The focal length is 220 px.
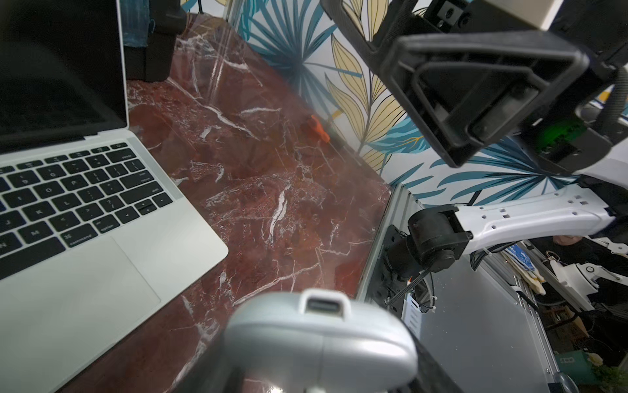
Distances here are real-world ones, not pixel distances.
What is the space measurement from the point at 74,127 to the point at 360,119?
2.003 feet

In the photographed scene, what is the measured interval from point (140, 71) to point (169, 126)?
3.78 inches

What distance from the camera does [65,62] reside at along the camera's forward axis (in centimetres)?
21.1

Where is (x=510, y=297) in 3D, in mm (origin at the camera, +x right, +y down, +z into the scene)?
(595, 287, 659)

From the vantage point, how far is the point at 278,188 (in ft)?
1.318

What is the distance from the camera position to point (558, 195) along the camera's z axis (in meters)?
0.345

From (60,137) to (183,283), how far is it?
20.9cm

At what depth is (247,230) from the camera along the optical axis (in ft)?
1.055

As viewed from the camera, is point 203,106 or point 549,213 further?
point 203,106

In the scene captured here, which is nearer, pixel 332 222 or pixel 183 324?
pixel 183 324

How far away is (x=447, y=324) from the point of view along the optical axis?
17.21 inches

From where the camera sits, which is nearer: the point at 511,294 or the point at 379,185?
the point at 379,185

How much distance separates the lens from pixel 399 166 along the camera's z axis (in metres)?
0.682

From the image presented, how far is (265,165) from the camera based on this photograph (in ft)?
1.374

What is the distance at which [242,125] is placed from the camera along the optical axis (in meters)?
0.445

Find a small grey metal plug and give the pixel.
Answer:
[321,303]

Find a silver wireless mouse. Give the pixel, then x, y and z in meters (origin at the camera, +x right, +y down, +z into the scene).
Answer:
(319, 339), at (0.002, 0.035, 0.057)

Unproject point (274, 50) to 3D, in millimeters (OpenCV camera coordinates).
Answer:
(-122, -433, 700)

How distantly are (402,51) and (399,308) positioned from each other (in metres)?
0.401
